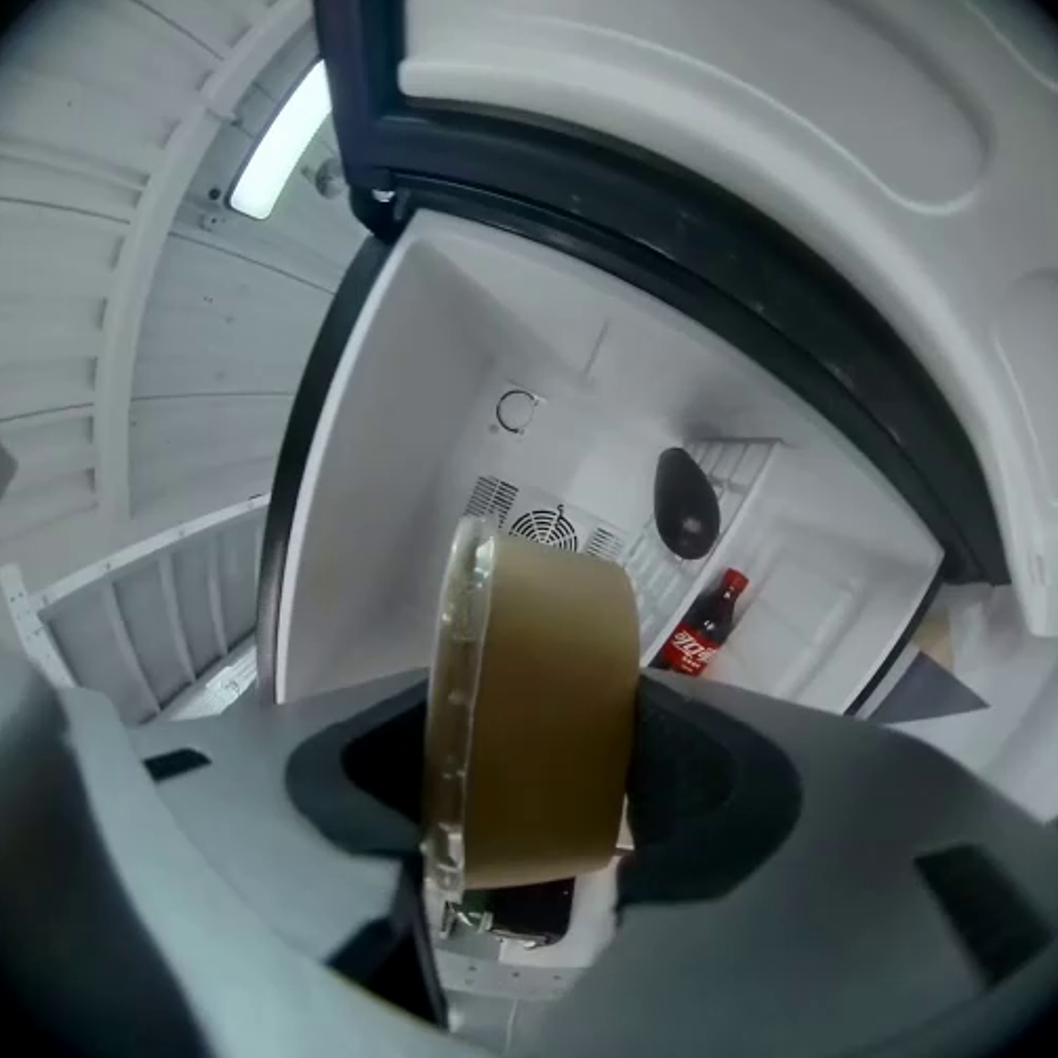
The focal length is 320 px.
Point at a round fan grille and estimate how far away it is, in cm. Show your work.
Pixel: (537, 524)
Endpoints: (519, 519), (574, 532)
Size in pixels = √((574 − 519)² + (532 − 519)²) = 57 px
Real size ≈ 6.4 cm
Distance from the camera = focal length × real size ÷ size in pixels = 320 × 6.4 ÷ 57 = 35.9 cm
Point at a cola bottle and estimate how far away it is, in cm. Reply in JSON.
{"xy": [705, 625], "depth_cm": 32.9}
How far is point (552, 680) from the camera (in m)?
0.072
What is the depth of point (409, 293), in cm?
14.3
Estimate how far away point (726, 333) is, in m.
0.108
